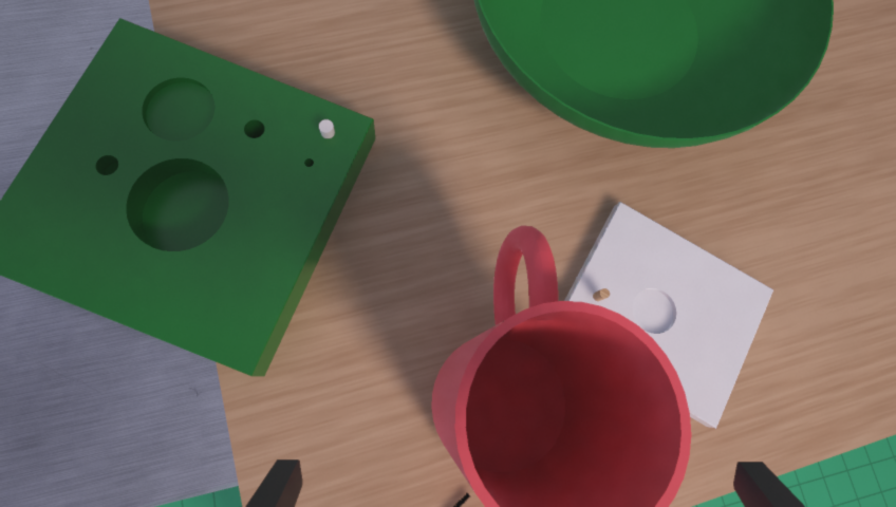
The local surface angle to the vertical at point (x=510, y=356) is 90°.
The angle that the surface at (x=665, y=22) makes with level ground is 0°.
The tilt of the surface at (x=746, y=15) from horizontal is 30°.
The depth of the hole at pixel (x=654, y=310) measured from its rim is 4mm.
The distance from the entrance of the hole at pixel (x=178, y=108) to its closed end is 4mm.
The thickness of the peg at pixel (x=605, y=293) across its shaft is 5mm.
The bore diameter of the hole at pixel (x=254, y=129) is 10mm.
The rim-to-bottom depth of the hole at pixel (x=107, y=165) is 9mm.
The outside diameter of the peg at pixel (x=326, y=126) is 7mm.
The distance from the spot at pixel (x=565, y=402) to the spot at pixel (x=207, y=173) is 213mm.
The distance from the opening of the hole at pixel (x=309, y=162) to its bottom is 8mm.
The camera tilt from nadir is 14°.
